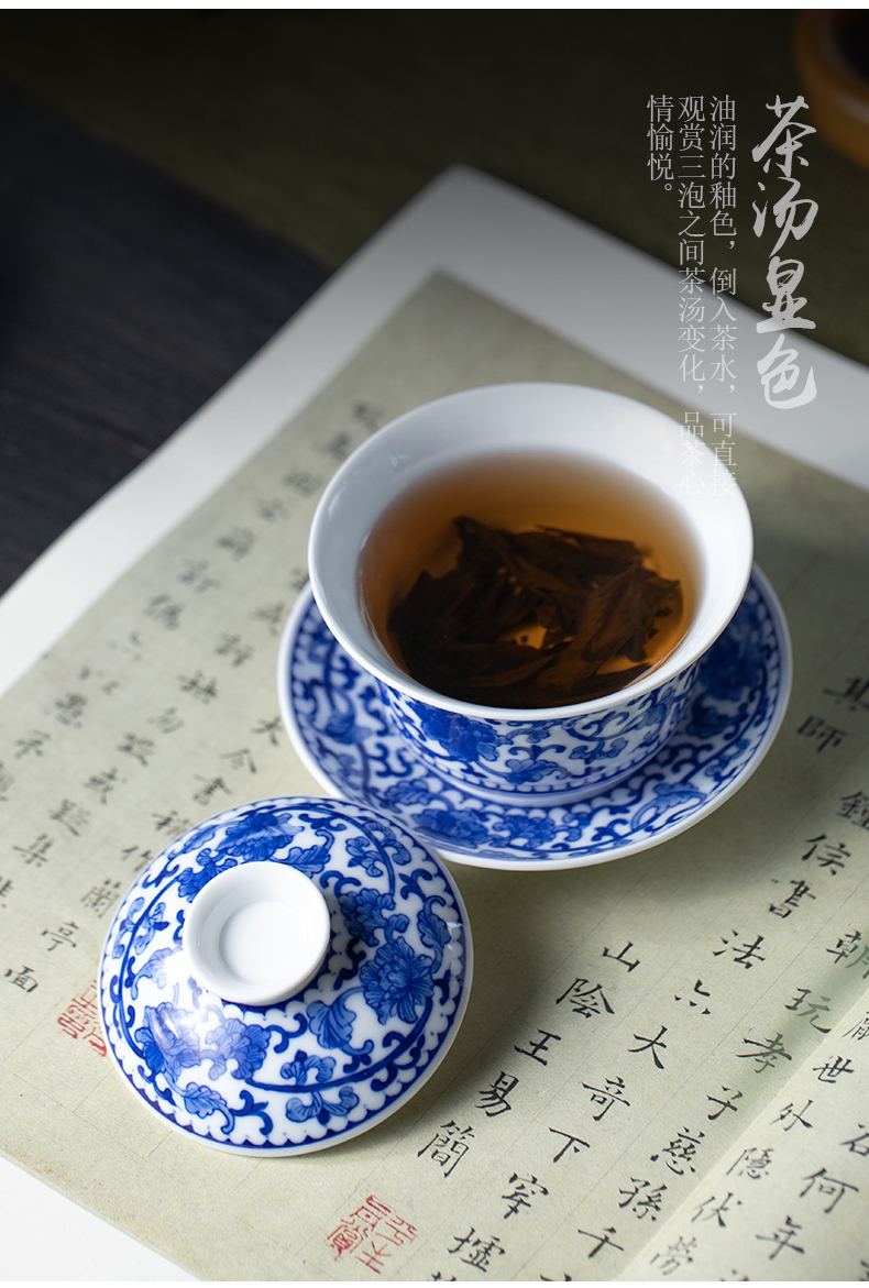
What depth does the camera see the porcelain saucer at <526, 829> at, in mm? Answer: 382 mm, roughly.
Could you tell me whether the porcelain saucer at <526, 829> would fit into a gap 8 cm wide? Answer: Nope
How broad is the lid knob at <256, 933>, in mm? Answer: Maybe 31 mm.
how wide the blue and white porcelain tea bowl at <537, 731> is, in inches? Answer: Something like 3.8 in.
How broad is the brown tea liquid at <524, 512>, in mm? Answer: Around 77 mm, I'd say.
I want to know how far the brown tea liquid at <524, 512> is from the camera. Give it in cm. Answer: Estimated at 40.7 cm.
